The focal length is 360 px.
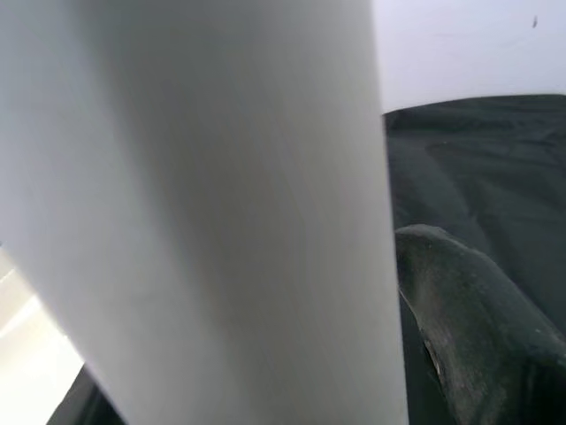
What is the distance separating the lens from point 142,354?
0.056 m

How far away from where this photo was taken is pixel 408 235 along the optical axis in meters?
0.072

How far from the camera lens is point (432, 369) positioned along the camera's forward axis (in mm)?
74

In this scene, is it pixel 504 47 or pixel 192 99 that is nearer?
pixel 192 99

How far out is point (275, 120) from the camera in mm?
49

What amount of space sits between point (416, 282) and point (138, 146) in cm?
5.6

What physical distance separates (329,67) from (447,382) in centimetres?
6.3

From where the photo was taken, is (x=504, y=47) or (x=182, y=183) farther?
(x=504, y=47)

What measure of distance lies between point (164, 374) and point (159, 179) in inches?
1.29

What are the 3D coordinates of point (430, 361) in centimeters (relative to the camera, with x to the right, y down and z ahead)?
(3.0, 3.2, 7.4)

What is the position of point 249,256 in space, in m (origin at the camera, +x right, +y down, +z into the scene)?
(-0.005, 0.008, 0.056)

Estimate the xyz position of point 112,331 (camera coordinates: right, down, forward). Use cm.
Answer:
(-2.6, 1.9, 5.4)

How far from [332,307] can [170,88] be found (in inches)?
1.65

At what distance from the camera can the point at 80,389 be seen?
0.192 ft

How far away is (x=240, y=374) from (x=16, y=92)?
0.050 meters

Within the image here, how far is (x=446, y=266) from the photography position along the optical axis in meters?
0.061

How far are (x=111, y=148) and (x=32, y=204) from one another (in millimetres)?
18

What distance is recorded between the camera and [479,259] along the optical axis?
6.1 cm

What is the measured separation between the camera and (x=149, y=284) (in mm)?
50

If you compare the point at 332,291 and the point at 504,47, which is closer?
the point at 332,291

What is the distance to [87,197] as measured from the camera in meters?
0.048
